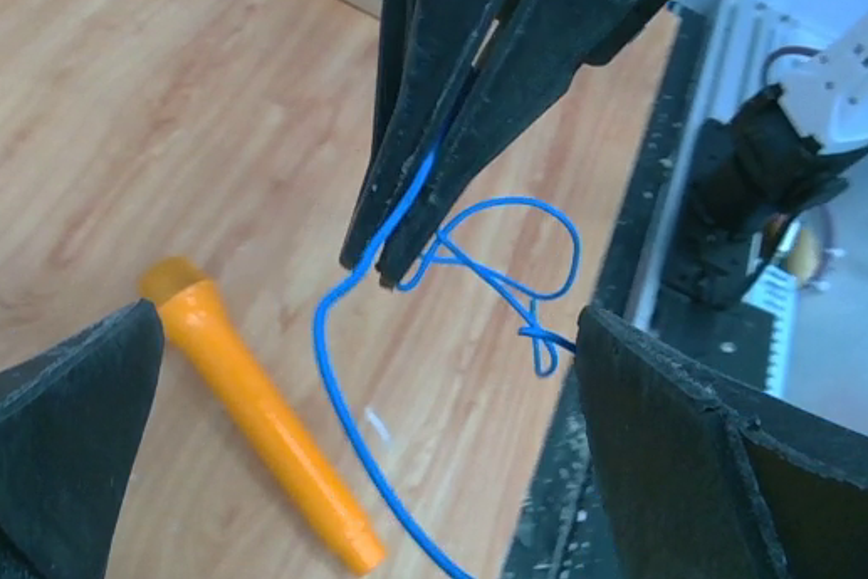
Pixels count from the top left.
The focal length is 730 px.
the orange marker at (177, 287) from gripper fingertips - 33.3 centimetres
